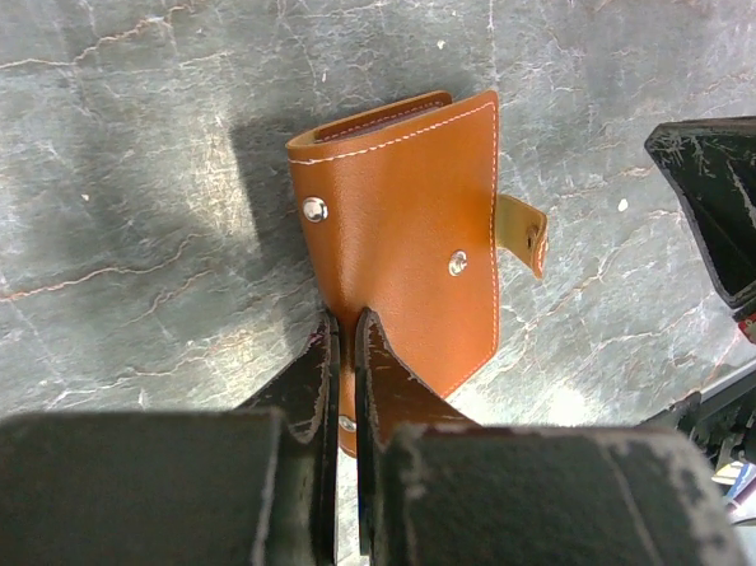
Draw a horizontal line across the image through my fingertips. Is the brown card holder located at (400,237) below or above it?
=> above
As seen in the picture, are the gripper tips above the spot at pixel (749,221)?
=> no
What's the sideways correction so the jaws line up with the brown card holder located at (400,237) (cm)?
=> right by 1.5
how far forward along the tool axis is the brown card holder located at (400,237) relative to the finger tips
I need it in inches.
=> 0.6
